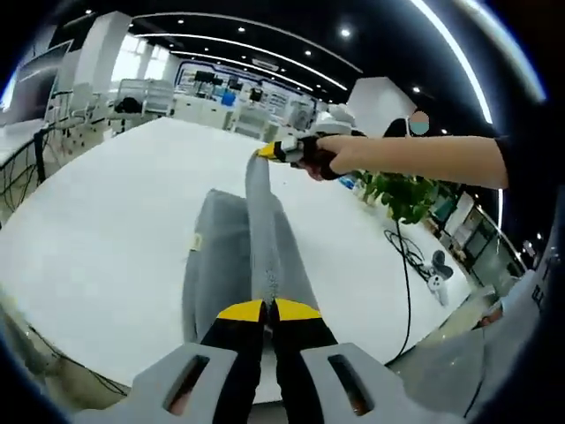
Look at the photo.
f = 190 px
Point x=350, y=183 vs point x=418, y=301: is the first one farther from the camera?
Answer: yes
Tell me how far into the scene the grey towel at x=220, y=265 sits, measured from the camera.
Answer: 0.271 meters from the camera.
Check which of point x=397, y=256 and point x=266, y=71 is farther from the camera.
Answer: That's point x=266, y=71.
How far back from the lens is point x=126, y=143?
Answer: 0.460 meters, roughly.
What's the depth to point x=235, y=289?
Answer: The camera is 0.246 meters from point x=235, y=289.
